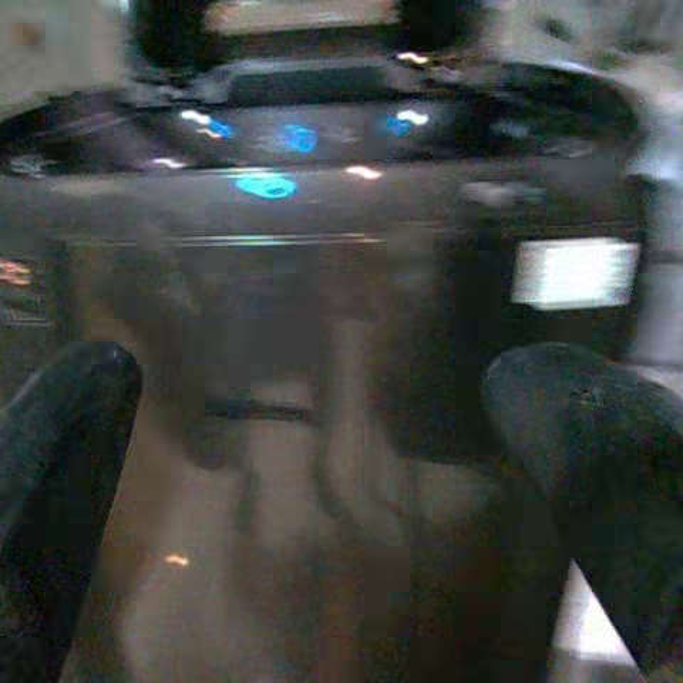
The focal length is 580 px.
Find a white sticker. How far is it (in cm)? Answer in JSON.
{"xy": [562, 273], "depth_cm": 38.3}
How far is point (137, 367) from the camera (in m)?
0.101
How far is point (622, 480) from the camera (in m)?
0.071
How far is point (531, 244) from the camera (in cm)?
38.2
